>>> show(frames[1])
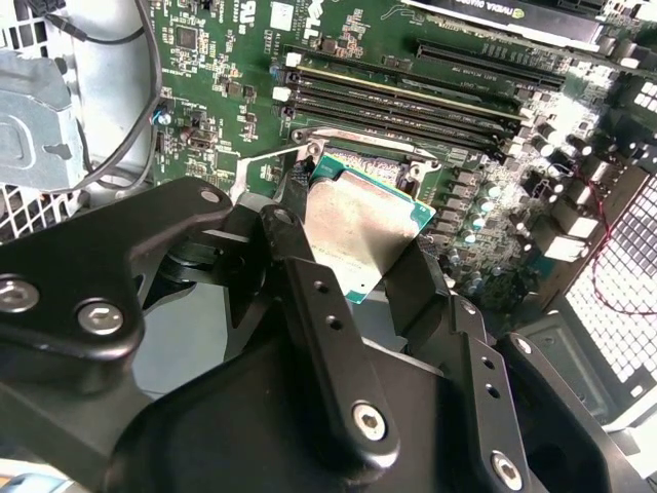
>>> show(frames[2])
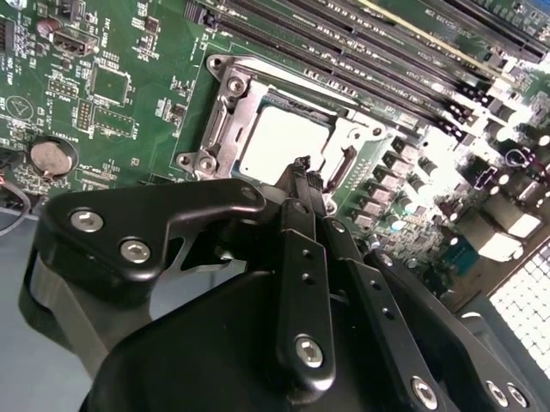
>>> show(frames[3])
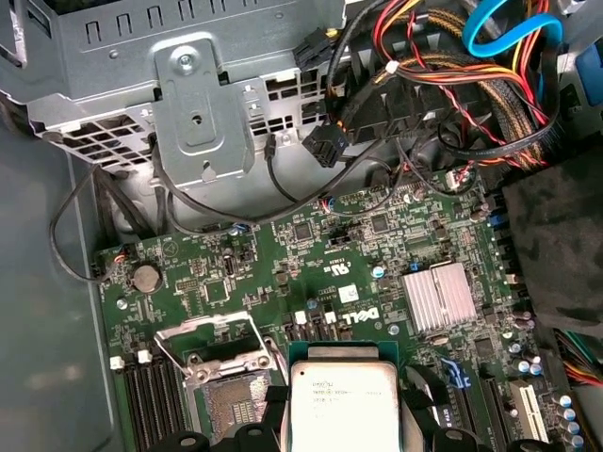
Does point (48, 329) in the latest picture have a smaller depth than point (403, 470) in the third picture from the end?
no
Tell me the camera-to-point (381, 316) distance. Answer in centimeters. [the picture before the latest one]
8.0 cm
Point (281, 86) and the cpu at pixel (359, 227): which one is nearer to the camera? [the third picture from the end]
the cpu at pixel (359, 227)
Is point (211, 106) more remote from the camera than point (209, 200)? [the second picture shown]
yes
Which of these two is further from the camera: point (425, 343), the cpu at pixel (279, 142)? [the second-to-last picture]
the cpu at pixel (279, 142)
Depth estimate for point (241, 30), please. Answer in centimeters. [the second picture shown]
15.6 cm
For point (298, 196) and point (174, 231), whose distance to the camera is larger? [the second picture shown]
point (298, 196)
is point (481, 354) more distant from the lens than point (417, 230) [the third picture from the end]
no
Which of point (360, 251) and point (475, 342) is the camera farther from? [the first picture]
point (360, 251)
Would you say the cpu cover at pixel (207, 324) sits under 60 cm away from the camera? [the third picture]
yes
